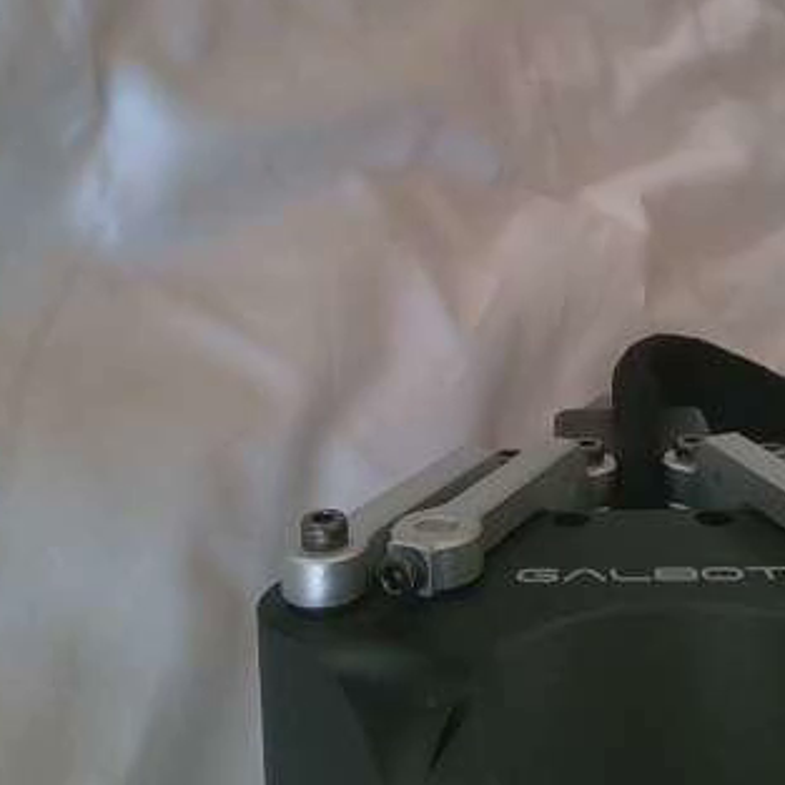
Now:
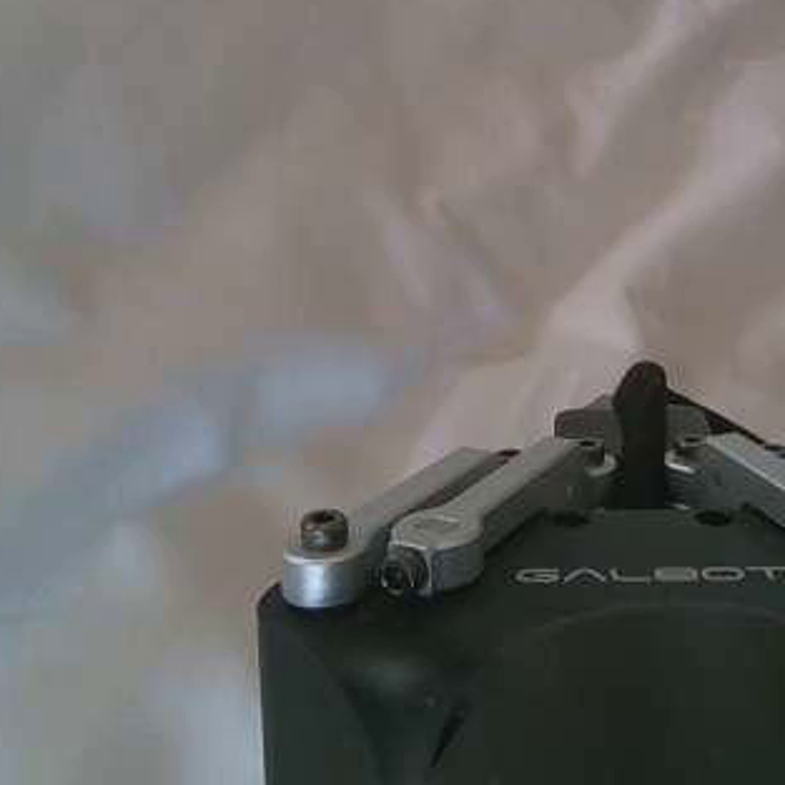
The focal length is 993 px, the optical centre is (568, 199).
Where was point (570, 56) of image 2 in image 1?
[620, 29]
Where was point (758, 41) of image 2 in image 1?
[734, 85]
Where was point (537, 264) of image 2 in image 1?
[584, 154]
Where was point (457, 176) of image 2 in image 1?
[550, 69]
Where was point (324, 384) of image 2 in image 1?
[469, 154]
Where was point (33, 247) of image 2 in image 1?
out of view
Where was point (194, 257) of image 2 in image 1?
[419, 29]
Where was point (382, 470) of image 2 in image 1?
[495, 223]
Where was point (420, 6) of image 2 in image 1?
out of view
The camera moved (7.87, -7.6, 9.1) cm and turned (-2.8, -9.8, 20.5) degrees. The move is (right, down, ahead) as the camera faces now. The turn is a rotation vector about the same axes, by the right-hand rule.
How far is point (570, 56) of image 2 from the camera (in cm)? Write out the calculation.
Match in image 1: (620, 29)
Lens distortion: small
Without the rotation = (620, 29) rotated by (2.8, 9.8, -20.5) degrees = (717, -62)
Shift in x = 717 - 570 = 147 px
Pixels from centre = 717 - 568 = 149 px
Depth = (focal length * move right - pixels from centre * move ahead) / shift = (993 * 7.87 - 149 * 9.1) / 147 = (7814.91 - 1355.9) / 147 = 6459.01 / 147 = 43.9 cm
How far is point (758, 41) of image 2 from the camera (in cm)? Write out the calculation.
Match in image 1: (734, 85)
Lens distortion: small
Without the rotation = (734, 85) rotated by (2.8, 9.8, -20.5) degrees = (851, -54)
Shift in y = -54 - 41 = -95 px
Pixels from centre = -54 - 199 = -253 px
Depth = (focal length * move down - pixels from centre * move ahead) / shift = (993 * (-7.6) - (-253) * 9.1) / (-95) = (-7546.8 - (-2302.3)) / (-95) = -5244.5 / (-95) = 55.2 cm
